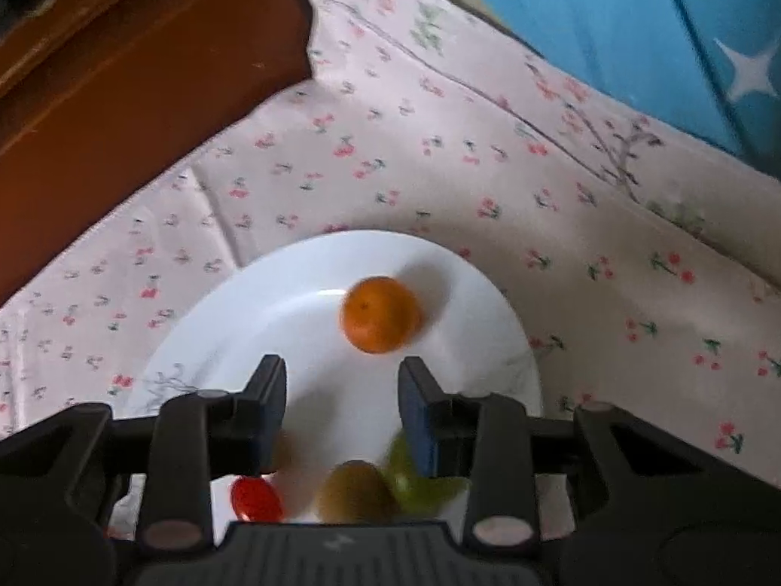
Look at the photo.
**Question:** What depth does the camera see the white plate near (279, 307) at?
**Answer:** About 285 mm.

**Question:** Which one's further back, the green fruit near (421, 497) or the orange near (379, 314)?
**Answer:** The orange.

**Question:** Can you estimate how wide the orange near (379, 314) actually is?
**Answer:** About 33 mm.

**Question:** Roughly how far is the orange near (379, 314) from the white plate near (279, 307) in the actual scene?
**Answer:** About 74 mm.

